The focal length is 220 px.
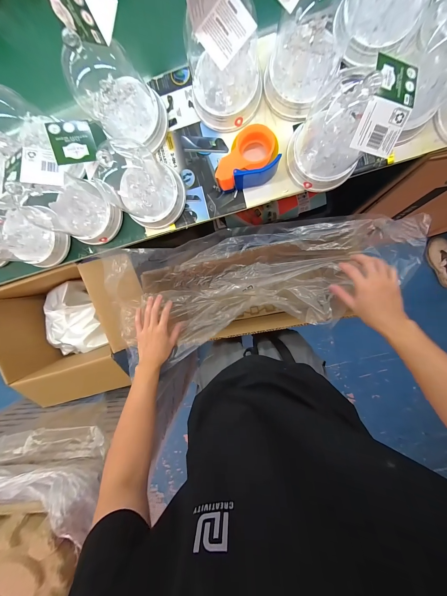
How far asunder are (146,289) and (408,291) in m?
1.58

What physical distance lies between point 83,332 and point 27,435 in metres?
0.33

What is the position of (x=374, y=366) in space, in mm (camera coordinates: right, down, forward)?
(875, 397, 1258)

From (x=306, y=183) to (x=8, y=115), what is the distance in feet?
2.01

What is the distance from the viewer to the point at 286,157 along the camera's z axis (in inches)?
19.52

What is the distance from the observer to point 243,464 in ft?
0.90

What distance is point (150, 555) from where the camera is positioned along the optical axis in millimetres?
207

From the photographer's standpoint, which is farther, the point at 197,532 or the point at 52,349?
the point at 52,349

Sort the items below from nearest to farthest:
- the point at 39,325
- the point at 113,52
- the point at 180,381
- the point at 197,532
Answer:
1. the point at 197,532
2. the point at 113,52
3. the point at 39,325
4. the point at 180,381

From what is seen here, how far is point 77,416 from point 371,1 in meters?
1.18

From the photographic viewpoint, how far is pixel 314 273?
2.743 ft

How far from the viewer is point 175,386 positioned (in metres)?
0.95

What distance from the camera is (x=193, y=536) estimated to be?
0.21 meters

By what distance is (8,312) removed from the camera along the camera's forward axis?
689 mm

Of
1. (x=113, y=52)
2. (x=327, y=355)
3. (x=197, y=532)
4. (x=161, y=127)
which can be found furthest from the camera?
(x=327, y=355)

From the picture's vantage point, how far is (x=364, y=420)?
51.14 inches

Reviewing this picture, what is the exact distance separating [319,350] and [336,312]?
0.86 metres

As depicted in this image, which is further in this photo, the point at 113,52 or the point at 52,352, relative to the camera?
the point at 52,352

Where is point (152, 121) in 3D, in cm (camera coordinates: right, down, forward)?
(-16.1, -40.3, 49.5)

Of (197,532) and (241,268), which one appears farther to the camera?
(241,268)

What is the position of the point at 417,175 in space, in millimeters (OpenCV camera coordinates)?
(594, -376, 665)

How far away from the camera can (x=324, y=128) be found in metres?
0.43

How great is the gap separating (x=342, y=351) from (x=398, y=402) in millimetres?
415
